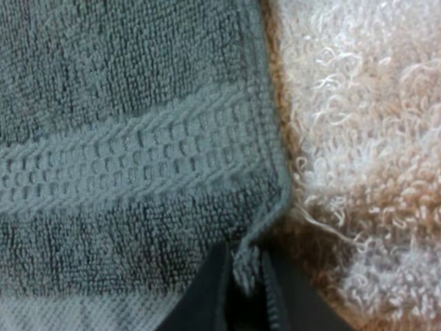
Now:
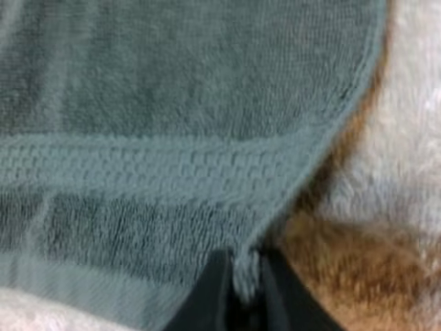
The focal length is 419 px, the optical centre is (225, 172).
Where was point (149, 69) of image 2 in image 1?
out of view
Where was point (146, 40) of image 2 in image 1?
out of view
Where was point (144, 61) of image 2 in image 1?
out of view
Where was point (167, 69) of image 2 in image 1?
out of view
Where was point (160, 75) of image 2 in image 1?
out of view
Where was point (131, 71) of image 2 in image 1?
out of view
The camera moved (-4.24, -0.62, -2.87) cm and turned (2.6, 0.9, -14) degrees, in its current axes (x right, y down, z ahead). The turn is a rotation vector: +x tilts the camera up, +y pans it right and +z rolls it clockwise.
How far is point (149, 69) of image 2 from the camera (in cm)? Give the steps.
In image 1: out of view, so can't triangulate
Depth by eye ≈ 16.2 cm
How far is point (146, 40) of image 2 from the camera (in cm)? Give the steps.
In image 1: out of view, so can't triangulate
Depth by eye ≈ 16.4 cm
